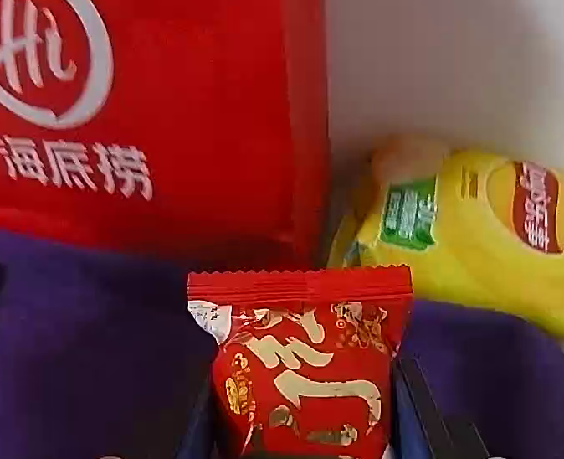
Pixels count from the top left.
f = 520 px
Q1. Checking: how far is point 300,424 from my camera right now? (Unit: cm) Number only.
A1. 9.8

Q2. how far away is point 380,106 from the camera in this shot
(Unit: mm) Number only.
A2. 302

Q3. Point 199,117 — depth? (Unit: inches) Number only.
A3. 7.7

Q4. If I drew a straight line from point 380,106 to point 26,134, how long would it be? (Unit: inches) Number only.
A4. 7.9

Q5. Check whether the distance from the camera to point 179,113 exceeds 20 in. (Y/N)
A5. N

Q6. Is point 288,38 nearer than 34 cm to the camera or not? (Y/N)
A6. Y

